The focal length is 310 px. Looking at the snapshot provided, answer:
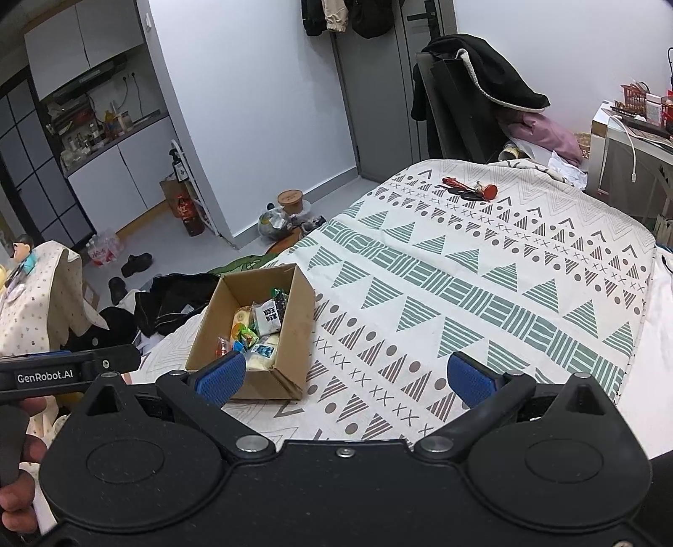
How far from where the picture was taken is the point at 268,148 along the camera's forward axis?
4.895ft

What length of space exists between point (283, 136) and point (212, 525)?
1698 millimetres

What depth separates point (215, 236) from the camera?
175.3 cm

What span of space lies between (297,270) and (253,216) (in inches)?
48.23

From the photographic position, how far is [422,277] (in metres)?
0.555

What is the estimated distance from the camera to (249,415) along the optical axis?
421 mm

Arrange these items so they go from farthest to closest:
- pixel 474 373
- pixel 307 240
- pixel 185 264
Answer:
1. pixel 185 264
2. pixel 307 240
3. pixel 474 373

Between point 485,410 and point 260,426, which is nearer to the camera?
point 485,410

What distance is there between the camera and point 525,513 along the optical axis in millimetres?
33

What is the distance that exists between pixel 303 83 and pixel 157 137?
139.2 cm

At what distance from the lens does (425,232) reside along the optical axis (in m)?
0.645

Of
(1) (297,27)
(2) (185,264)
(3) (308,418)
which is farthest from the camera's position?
(2) (185,264)

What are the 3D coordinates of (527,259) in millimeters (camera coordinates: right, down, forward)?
(340, -30, 517)

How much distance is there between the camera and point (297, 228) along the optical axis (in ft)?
5.193

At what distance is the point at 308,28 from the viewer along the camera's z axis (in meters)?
1.206

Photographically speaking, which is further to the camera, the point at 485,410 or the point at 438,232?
the point at 438,232

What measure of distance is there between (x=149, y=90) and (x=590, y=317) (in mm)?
3274

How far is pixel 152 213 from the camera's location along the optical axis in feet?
7.225

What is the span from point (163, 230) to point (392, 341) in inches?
82.90

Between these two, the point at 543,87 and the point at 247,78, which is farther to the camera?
the point at 247,78

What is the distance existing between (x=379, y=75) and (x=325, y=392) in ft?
5.015

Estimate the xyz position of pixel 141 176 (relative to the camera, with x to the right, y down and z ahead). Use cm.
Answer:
(-163.0, -79.5, 203.7)

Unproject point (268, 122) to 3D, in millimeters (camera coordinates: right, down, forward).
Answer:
(-387, -775, 1423)
